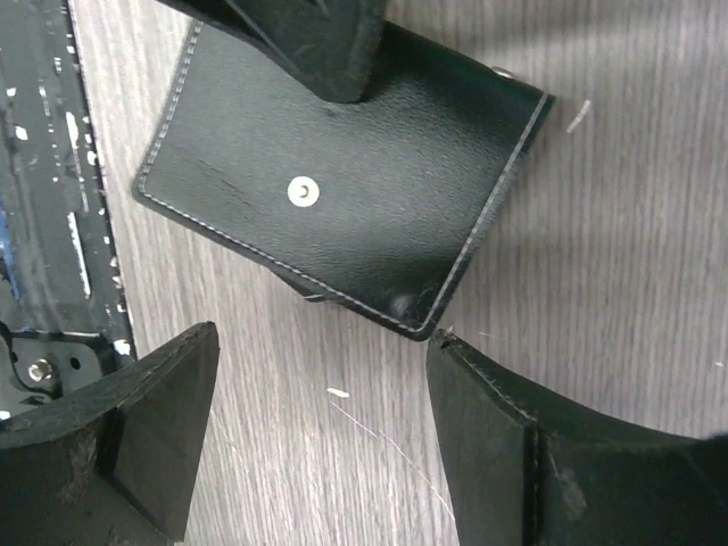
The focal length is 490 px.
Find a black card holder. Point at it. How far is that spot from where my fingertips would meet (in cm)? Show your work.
Where the fingertips would meet: at (319, 338), depth ≈ 14.9 cm
Black card holder: at (347, 192), depth ≈ 14.1 cm
Forward = object depth - fingertip depth = 14.1 - 14.9 = -0.8 cm
Right of the fingertips ≈ 0.8 cm
Down from the fingertips ≈ -4.3 cm
Straight-line distance = sqrt(forward^2 + right^2 + down^2) = sqrt((-0.8)^2 + 0.8^2 + (-4.3)^2) = 4.4 cm
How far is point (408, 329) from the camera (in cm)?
14.4
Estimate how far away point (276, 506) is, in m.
0.219
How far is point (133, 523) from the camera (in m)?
0.088
